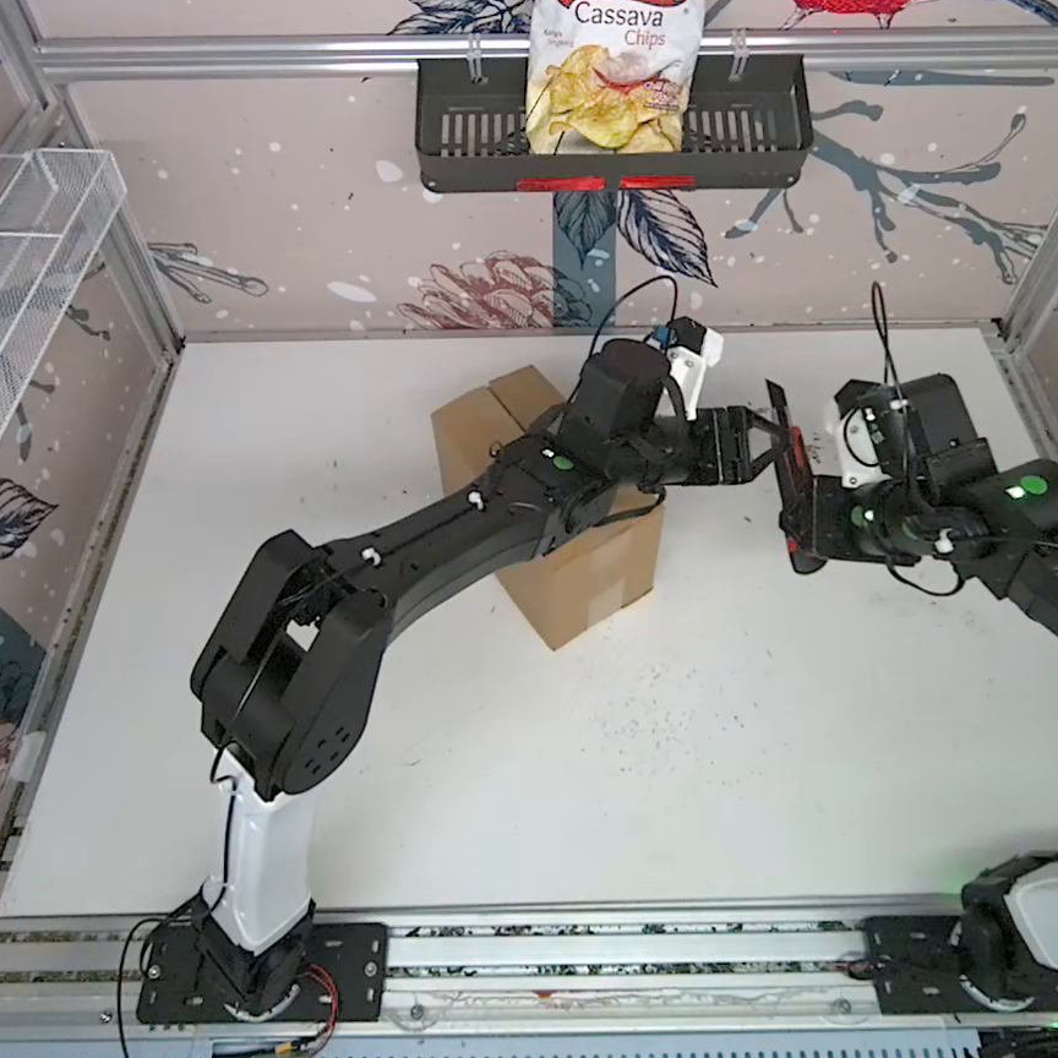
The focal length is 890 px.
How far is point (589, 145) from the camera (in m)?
0.888
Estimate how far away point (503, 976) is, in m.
0.758
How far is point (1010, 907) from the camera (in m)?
0.641
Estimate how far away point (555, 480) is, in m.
0.663
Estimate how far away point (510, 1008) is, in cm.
73.5
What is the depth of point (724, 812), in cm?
84.1
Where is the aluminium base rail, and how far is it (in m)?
(642, 1008), 0.733 m
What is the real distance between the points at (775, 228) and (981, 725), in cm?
63.3
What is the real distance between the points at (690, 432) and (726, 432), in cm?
3.1
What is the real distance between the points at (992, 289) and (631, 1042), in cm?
100.1
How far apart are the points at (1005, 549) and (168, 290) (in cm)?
108.0
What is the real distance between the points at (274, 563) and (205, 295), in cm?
81.3
